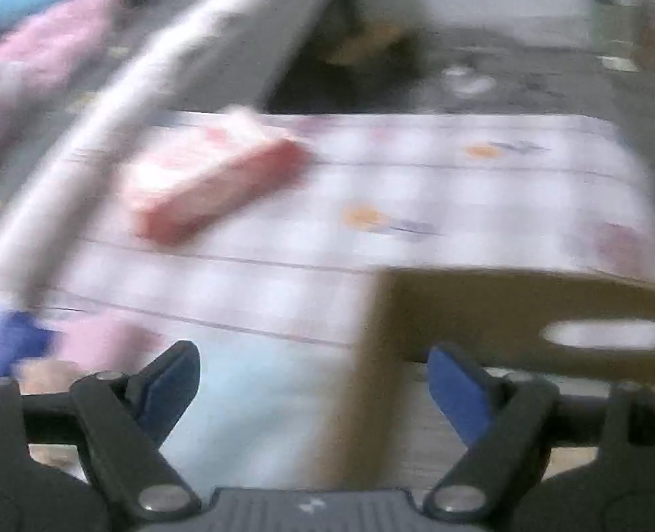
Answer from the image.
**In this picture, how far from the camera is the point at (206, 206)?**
50.1 centimetres

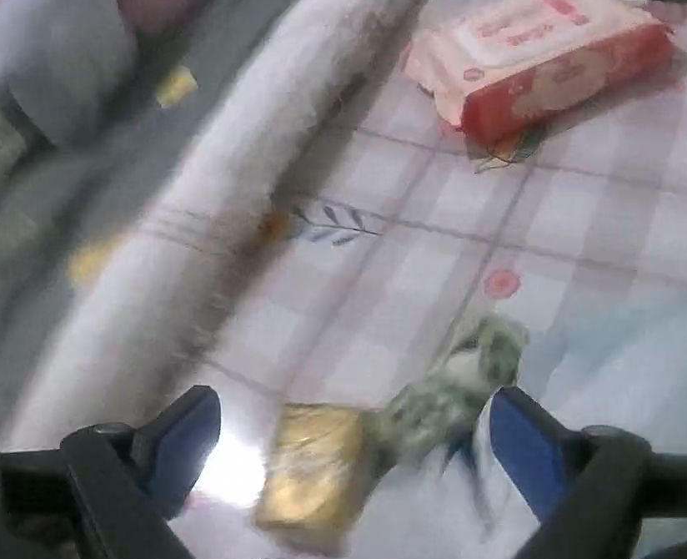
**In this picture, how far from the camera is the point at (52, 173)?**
60.7 centimetres

